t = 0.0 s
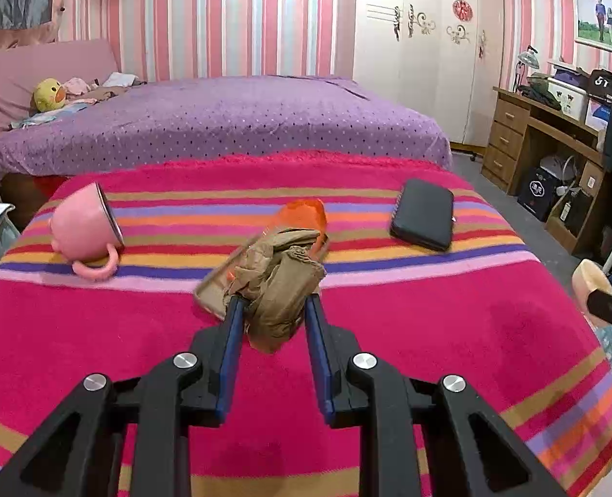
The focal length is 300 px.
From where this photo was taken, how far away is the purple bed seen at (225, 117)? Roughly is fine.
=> Approx. 929 millimetres.
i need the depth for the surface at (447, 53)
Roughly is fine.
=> Approx. 1984 millimetres.
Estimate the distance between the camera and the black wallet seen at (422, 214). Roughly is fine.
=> Approx. 362 millimetres.
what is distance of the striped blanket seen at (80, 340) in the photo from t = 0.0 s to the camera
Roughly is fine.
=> Approx. 185 millimetres.
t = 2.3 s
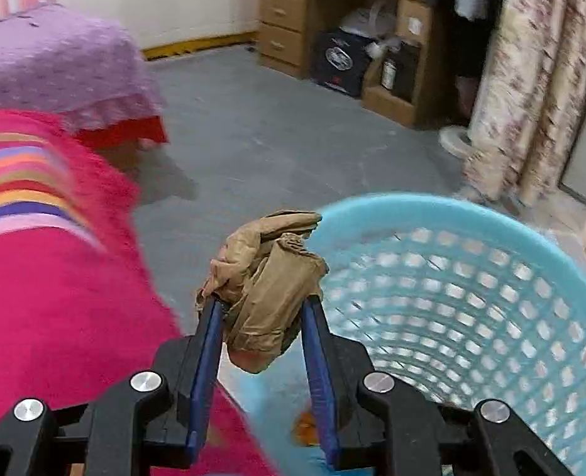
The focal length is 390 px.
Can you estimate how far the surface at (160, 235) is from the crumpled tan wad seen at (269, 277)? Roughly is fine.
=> Approx. 929 millimetres.
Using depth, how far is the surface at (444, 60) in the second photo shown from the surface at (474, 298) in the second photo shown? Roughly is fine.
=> Approx. 1463 millimetres.
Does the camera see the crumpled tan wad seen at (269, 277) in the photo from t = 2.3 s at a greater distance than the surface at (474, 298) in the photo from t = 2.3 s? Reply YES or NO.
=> NO.
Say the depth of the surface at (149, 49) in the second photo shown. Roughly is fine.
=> Approx. 2157 millimetres.
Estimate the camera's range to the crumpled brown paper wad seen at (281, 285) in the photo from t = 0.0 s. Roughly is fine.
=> Approx. 114 millimetres.
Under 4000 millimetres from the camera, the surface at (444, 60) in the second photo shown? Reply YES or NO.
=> YES.
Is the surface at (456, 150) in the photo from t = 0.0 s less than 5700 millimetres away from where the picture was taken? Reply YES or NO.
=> YES.
